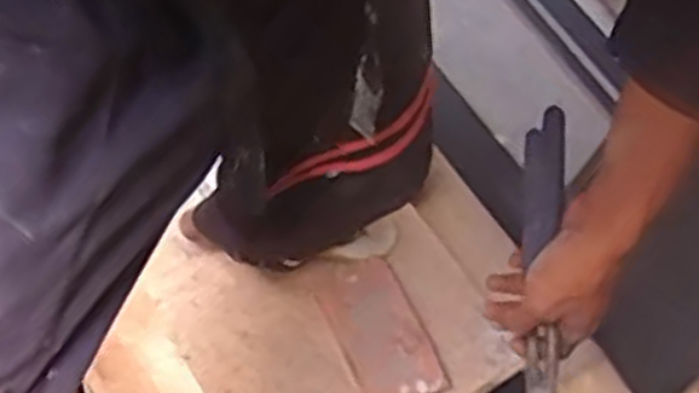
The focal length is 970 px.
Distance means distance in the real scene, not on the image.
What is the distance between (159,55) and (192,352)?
704 mm

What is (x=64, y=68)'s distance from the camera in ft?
1.57

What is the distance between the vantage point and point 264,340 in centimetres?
117.3

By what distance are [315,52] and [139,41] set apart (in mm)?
139

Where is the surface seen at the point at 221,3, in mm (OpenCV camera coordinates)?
(-71, -108, 541)

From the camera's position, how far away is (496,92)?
128.0cm

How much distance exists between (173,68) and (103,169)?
71mm

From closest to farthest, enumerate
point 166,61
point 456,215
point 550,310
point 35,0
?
point 35,0
point 166,61
point 550,310
point 456,215

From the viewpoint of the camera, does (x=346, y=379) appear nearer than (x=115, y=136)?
No

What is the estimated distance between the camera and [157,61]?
0.53m

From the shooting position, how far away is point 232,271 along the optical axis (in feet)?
4.05

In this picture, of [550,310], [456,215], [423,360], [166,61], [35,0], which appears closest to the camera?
[35,0]

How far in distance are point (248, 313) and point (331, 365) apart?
0.396ft

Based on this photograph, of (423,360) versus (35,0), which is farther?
(423,360)

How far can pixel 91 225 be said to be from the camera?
1.645ft

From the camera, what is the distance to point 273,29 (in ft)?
1.88

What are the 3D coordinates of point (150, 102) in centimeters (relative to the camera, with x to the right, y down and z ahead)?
(-10.9, -5.1, 52.5)

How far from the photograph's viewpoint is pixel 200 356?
116.5cm

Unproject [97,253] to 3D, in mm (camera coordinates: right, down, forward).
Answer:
(-135, 30, 514)

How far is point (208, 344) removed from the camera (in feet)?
3.85

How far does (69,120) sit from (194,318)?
0.74m

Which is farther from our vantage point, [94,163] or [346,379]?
[346,379]

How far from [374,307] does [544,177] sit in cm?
50.9
